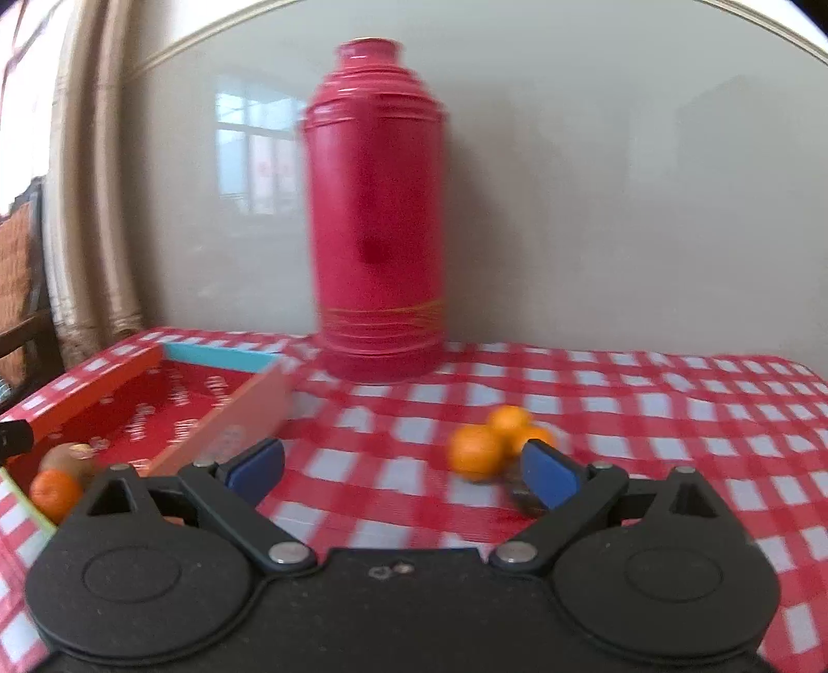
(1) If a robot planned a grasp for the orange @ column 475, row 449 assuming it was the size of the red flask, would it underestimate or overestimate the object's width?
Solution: overestimate
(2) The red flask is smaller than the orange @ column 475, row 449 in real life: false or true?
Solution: false
